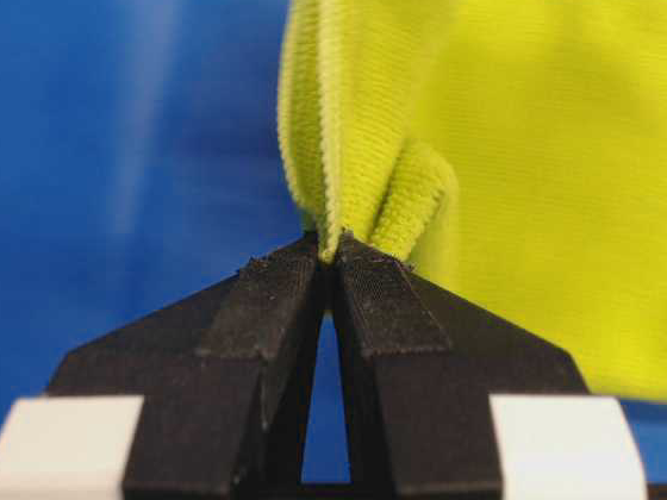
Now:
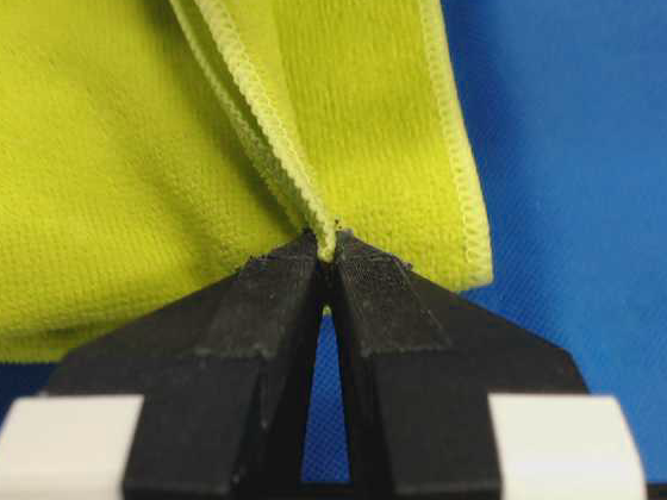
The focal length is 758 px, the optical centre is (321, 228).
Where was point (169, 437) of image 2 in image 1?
on the gripper
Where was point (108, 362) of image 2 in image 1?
on the gripper
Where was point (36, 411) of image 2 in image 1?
on the gripper
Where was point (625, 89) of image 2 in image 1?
out of view
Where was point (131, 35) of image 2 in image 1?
out of view
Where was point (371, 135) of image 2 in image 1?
out of view
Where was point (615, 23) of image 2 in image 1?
out of view
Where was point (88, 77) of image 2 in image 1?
out of view
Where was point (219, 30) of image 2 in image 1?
out of view
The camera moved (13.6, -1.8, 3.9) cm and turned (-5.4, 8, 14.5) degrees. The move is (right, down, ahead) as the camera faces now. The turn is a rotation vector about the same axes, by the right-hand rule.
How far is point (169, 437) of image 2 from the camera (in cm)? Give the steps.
In image 1: it moves with the camera, so can't triangulate
Depth ≈ 6.8 cm
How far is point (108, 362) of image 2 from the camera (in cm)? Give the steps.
In image 1: it moves with the camera, so can't triangulate
Depth ≈ 8.0 cm
